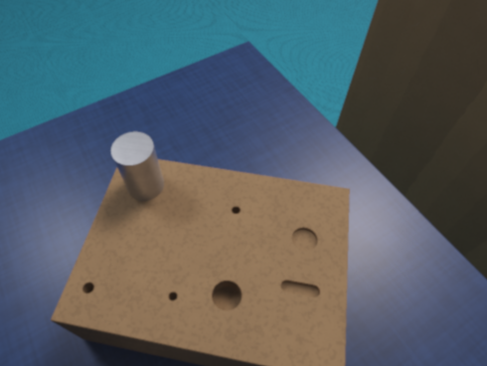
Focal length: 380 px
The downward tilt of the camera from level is 57°.
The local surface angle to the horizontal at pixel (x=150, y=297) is 0°.
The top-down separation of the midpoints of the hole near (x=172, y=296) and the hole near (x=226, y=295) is 4.2 centimetres.
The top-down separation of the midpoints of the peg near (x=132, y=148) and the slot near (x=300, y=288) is 16.3 centimetres.
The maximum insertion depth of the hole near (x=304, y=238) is 0.5 centimetres.
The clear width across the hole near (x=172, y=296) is 0.7 centimetres.
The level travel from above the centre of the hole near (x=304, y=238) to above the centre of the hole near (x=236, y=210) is 6.4 centimetres.
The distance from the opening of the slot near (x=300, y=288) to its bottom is 0.6 centimetres.
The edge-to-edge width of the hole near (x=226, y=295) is 2.3 centimetres.
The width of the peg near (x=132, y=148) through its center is 3.4 centimetres.
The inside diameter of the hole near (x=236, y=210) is 0.8 centimetres.
